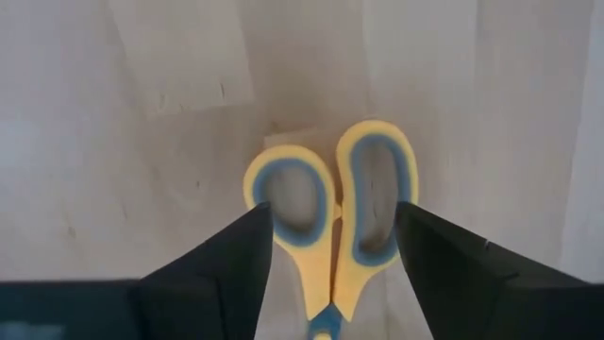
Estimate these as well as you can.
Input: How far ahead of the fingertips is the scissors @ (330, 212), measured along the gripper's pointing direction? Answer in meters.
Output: 0.026 meters
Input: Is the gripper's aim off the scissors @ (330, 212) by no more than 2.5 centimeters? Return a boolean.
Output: true
